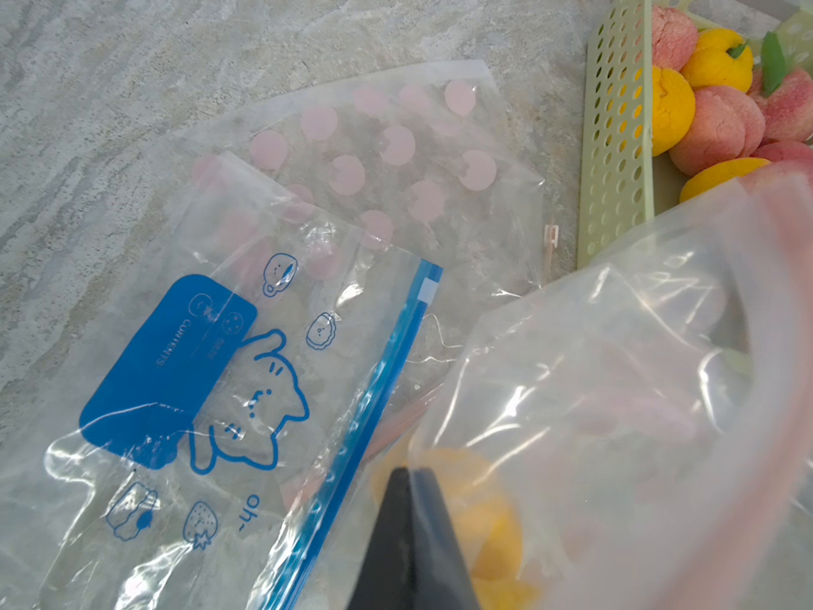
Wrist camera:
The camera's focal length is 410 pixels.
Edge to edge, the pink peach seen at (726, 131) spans 5.2 cm.
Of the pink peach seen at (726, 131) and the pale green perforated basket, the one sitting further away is the pink peach.
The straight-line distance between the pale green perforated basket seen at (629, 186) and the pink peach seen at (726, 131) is 12.6 cm.
